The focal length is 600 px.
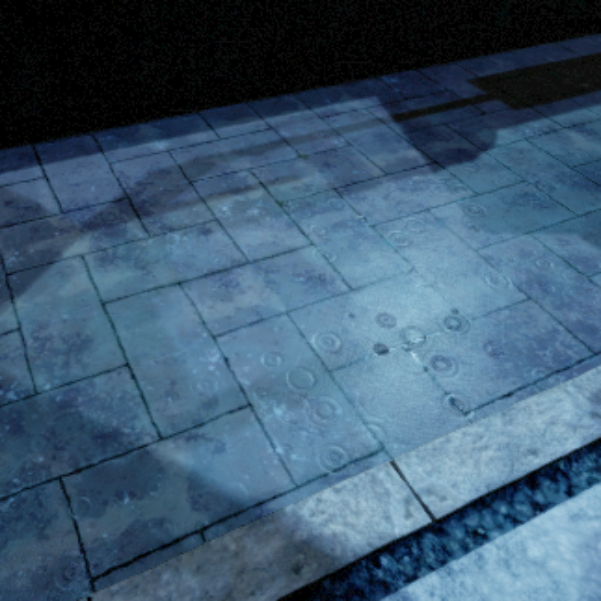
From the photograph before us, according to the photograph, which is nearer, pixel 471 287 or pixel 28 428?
pixel 28 428

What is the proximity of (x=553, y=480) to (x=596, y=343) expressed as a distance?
34.4 inches

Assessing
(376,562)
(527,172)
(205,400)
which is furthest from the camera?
(527,172)

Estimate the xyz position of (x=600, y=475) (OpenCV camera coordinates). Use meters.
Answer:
(1.19, 0.70, 2.70)

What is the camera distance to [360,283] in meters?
3.28

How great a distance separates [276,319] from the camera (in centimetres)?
302

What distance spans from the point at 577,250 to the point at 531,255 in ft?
0.98

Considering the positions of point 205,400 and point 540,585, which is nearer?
point 540,585

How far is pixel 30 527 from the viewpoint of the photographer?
2.12 metres

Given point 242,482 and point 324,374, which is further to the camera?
point 324,374

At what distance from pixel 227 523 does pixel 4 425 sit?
102cm

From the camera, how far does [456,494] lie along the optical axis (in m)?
2.47

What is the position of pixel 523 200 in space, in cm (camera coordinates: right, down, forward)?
(139, -66, 403)

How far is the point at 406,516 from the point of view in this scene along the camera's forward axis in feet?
7.79

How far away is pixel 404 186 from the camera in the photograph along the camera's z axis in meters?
3.99

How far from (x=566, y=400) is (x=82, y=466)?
212 centimetres

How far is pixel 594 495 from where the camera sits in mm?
2625

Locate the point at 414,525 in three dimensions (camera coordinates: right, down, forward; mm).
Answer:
(397, 827, 2353)

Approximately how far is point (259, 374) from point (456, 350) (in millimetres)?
976

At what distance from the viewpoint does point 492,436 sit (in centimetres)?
269

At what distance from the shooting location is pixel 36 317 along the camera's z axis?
2806mm

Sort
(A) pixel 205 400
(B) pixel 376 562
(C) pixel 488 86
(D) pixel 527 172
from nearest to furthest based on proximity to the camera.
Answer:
(B) pixel 376 562 → (A) pixel 205 400 → (D) pixel 527 172 → (C) pixel 488 86

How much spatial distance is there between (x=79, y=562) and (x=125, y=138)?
2.90 metres
